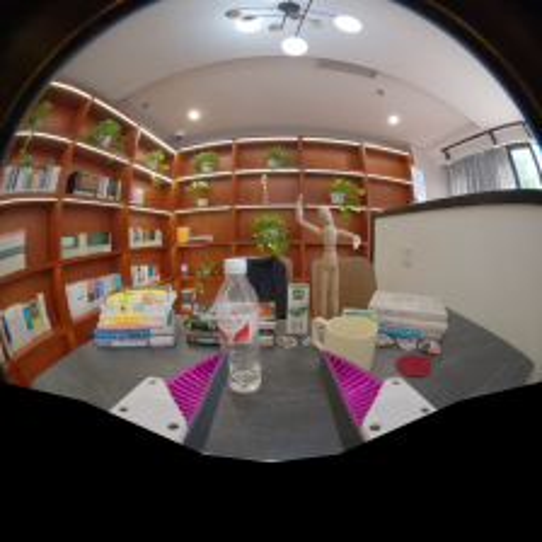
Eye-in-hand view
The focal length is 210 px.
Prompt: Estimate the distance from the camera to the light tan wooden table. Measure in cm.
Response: There isn't a light tan wooden table in this view.

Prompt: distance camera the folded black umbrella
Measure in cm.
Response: I can't find the folded black umbrella in this picture.

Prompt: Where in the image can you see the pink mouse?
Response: No pink mouse in view, so I can't say.

Prompt: Point to the small pale cup.
Response: (347, 339)

